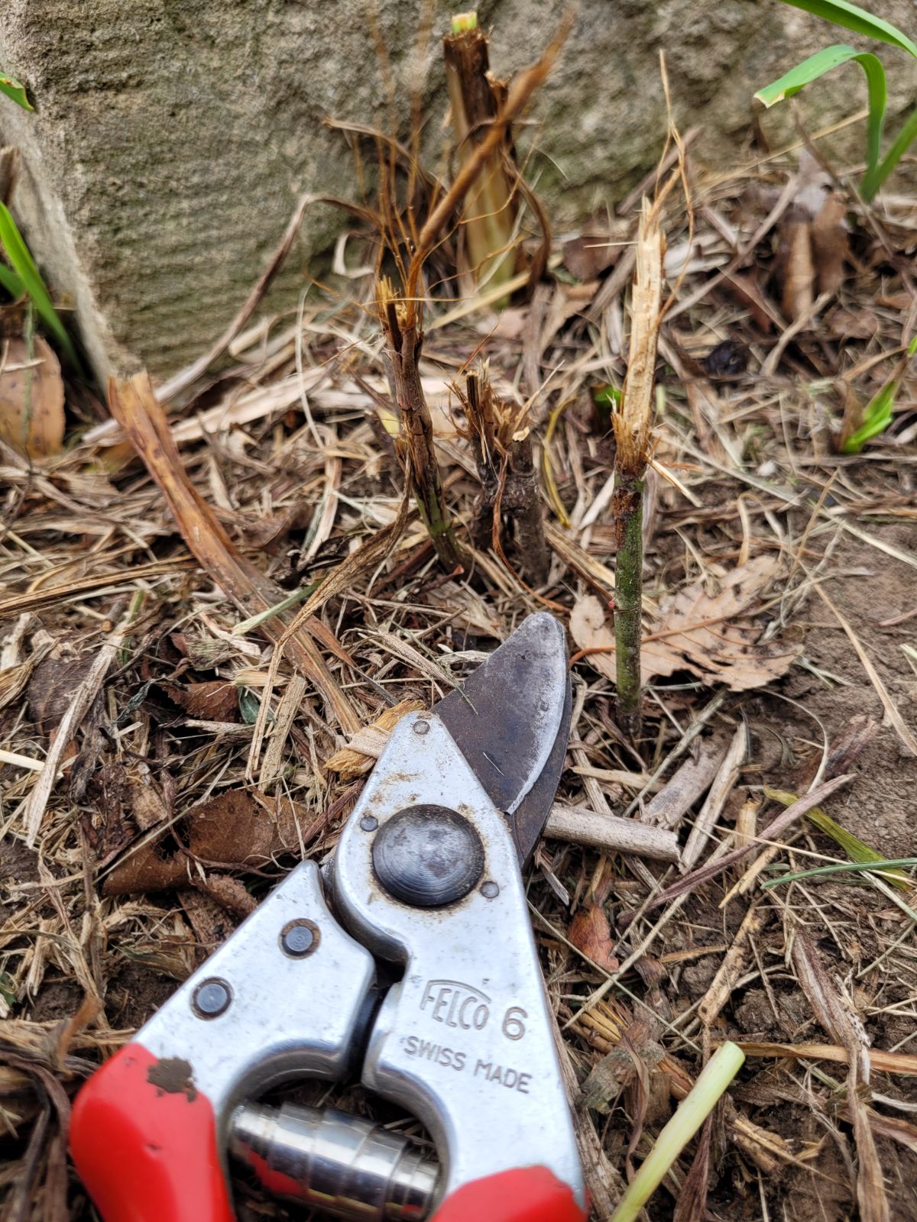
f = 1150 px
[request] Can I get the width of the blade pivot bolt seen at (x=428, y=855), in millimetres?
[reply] 19 millimetres.
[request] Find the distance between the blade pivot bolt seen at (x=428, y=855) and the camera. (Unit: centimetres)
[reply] 20.1 centimetres.
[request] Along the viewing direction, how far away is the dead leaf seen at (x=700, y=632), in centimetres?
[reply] 25.3 centimetres.
